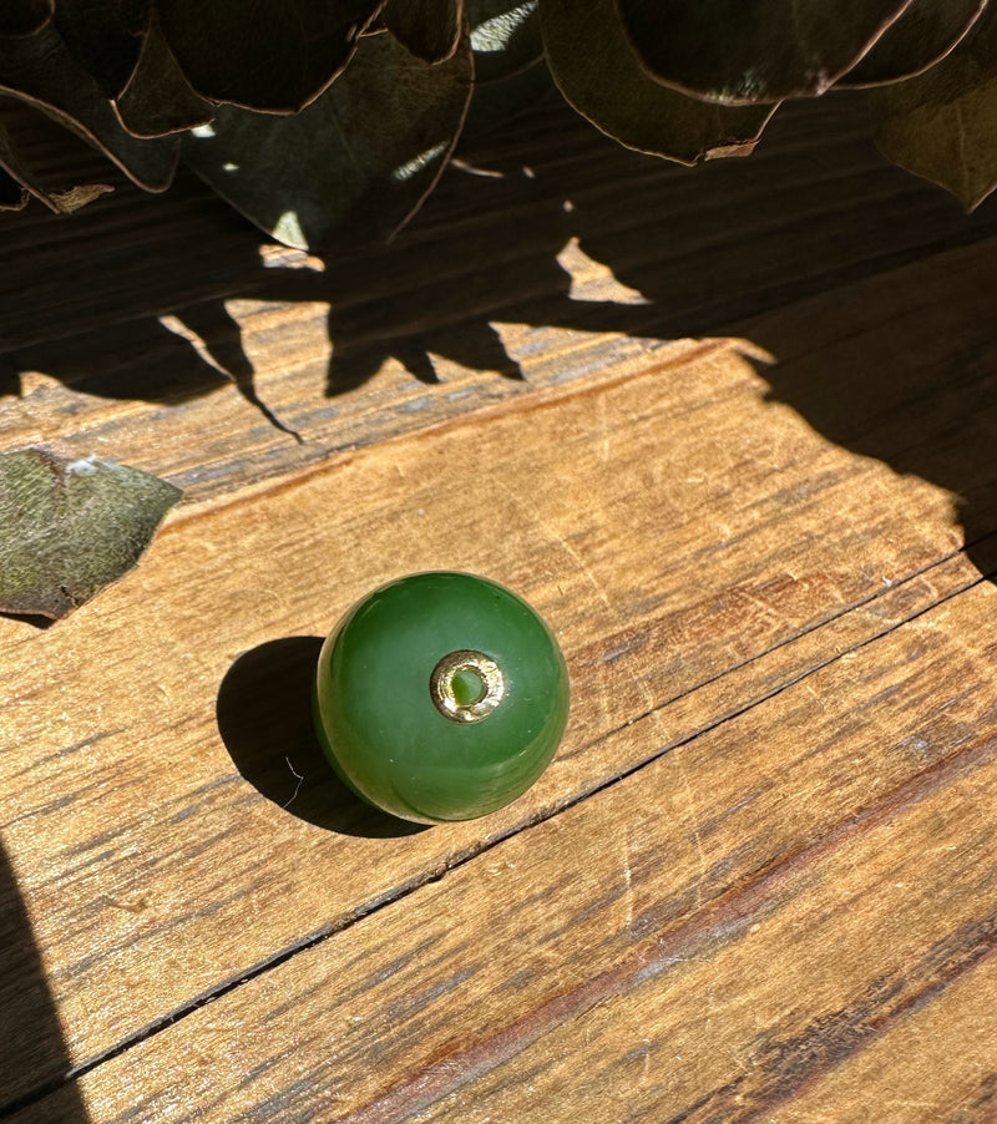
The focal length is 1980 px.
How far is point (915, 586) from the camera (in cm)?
12.9
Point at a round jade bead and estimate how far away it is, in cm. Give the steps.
Location: (440, 698)
Edges: (318, 735), (562, 661)
Apparent span = sqrt((562 - 318)^2 + (735 - 661)^2) = 255 px
Actual span ≈ 1.4 cm
Depth = focal length * actual span / apparent span = 1980 * 1.4 / 255 = 10.9 cm
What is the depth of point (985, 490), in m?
0.13
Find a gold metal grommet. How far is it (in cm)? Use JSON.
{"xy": [453, 684], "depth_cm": 10.7}
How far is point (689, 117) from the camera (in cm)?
10.7
